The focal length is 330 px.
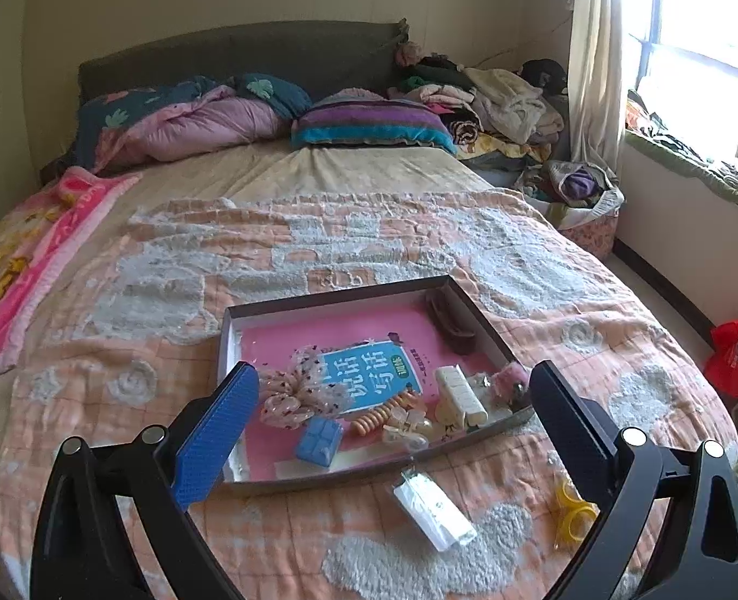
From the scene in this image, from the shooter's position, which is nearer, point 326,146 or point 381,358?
point 381,358

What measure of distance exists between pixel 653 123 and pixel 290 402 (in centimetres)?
226.1

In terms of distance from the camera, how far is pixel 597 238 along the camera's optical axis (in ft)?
4.250

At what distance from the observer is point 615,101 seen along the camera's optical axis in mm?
1152

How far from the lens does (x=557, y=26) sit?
1289 mm

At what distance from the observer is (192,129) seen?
38.93 inches

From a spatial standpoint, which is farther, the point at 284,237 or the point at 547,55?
the point at 547,55

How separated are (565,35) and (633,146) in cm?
81.7

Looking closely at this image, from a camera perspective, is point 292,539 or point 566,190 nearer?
point 292,539

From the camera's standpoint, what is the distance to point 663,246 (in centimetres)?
118.9

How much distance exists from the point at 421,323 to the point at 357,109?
3.237 ft

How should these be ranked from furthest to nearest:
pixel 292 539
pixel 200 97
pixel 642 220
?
pixel 642 220, pixel 200 97, pixel 292 539

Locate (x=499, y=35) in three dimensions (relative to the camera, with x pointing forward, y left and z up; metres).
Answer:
(1.687, -0.906, 1.872)

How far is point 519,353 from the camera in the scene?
38.1cm

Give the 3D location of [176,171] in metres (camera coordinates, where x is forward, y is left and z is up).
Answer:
(0.955, 0.676, 0.427)

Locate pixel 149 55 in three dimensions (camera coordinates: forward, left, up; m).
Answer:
(1.269, 1.374, 1.415)

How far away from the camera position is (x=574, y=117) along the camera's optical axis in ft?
4.490

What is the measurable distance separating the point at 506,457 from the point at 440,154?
1061 mm

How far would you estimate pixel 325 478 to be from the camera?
0.238 m

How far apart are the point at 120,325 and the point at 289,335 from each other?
265 millimetres

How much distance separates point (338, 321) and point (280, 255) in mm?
192

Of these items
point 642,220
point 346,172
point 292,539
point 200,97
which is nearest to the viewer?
point 292,539

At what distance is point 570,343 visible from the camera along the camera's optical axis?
0.393m
